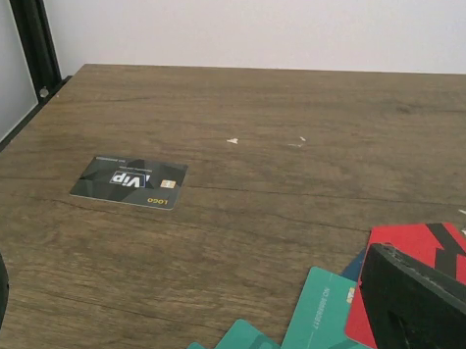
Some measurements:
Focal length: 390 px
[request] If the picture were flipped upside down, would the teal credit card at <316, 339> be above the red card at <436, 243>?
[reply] yes
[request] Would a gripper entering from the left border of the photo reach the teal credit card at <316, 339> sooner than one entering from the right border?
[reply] no
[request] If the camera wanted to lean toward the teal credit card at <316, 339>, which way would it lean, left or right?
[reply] right
